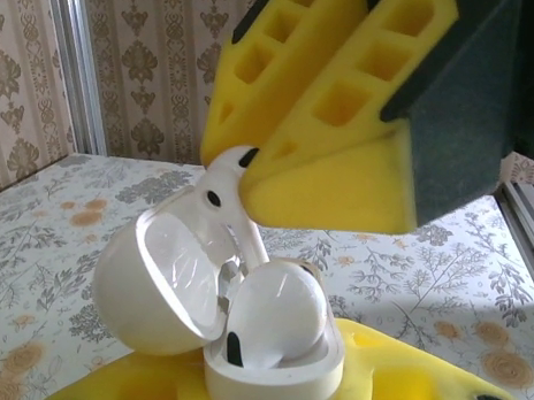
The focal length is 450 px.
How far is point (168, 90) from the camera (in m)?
0.78
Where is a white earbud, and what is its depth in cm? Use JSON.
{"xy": [276, 321], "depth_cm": 7.0}
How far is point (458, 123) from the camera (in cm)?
9.0
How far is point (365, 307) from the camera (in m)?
0.43
